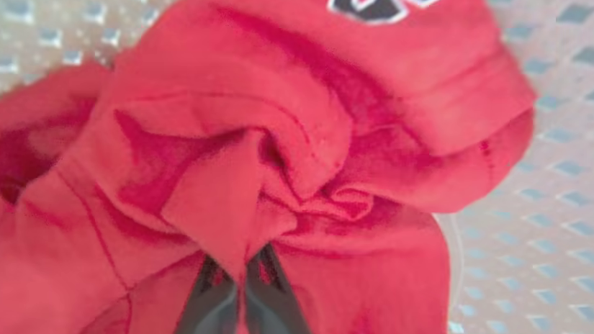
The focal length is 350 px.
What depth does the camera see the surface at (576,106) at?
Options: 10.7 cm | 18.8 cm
10.7 cm
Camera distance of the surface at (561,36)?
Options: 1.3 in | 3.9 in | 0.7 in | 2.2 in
3.9 in
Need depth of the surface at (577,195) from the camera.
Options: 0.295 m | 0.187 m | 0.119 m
0.119 m
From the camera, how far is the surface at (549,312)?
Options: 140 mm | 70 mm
140 mm
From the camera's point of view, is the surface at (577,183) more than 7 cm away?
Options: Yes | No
Yes
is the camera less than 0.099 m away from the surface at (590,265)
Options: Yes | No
No
